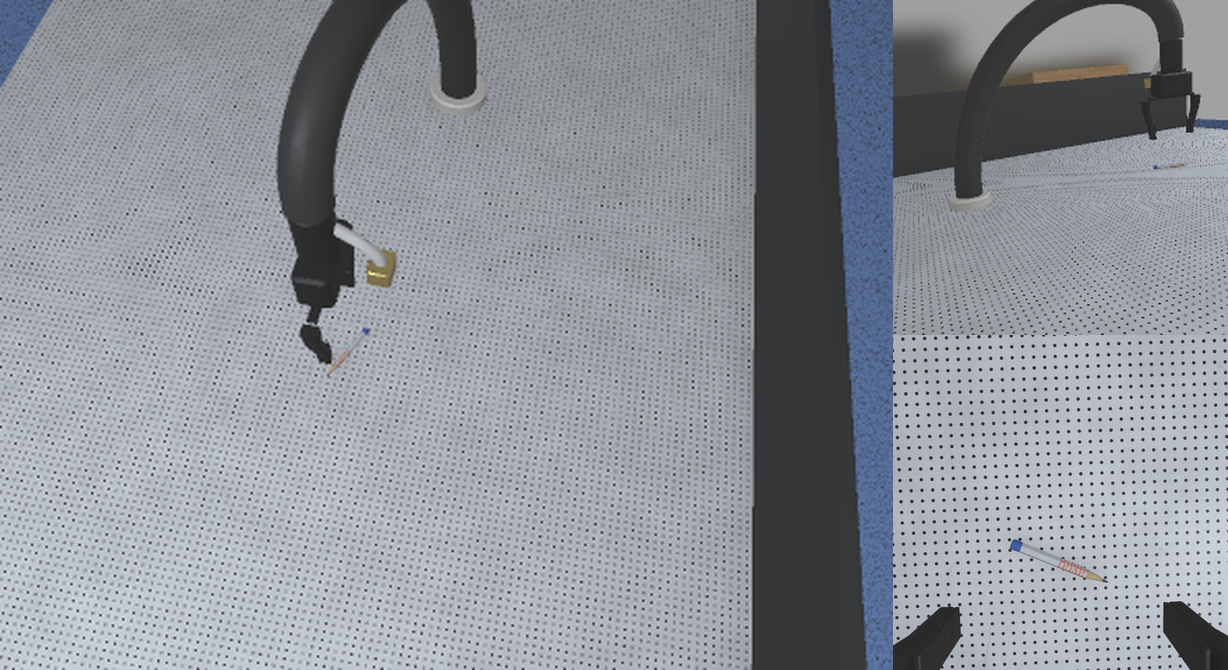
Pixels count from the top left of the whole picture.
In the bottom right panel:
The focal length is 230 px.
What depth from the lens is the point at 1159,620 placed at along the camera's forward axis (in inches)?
7.87

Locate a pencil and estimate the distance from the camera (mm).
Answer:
[1054,560], 189 mm

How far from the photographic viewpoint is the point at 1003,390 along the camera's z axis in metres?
0.19

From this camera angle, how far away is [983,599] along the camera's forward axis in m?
0.20

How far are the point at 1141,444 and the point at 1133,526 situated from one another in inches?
2.73

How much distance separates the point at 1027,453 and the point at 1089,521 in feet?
0.25

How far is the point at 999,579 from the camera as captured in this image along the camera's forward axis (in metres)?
0.20

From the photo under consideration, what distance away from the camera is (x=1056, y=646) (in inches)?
7.85

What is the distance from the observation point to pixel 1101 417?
0.20 metres

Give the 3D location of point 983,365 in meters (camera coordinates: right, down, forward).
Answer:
(-0.064, -0.113, 0.192)

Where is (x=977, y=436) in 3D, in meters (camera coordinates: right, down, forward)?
(-0.069, -0.055, 0.194)

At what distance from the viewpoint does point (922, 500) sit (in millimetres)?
195

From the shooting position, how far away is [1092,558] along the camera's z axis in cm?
19.8

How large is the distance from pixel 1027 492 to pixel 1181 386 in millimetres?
156

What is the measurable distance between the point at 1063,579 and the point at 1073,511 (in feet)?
0.19
